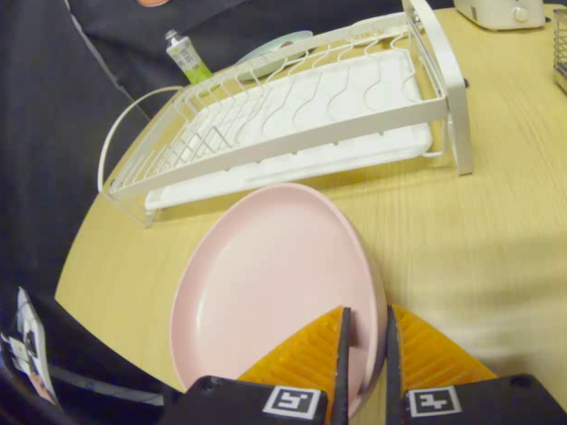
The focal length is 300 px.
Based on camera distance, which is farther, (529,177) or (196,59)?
(196,59)

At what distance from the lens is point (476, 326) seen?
0.129 meters

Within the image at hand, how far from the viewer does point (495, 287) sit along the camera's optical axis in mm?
136

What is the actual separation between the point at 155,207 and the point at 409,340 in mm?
343

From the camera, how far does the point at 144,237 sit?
0.381 m

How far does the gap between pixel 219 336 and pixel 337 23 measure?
2.631 feet

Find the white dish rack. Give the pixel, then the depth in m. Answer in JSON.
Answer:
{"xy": [307, 109], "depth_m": 0.347}

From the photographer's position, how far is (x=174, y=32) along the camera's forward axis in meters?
0.509

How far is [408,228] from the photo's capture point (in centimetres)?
19.2

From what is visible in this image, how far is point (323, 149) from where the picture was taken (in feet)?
0.878

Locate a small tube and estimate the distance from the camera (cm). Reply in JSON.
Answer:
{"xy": [186, 57], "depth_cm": 56.5}

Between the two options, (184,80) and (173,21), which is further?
(184,80)

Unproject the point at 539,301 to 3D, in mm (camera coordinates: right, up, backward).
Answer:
(140, -65, -114)

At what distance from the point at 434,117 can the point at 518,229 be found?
0.105 m

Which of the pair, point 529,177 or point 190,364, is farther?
point 190,364

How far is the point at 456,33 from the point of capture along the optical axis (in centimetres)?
33.9

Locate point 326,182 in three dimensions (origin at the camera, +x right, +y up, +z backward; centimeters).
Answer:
(3.8, 3.1, -26.1)

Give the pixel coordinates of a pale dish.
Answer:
[275, 49]

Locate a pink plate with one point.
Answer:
(266, 282)

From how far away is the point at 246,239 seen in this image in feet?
0.793

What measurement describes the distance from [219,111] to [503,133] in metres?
0.435
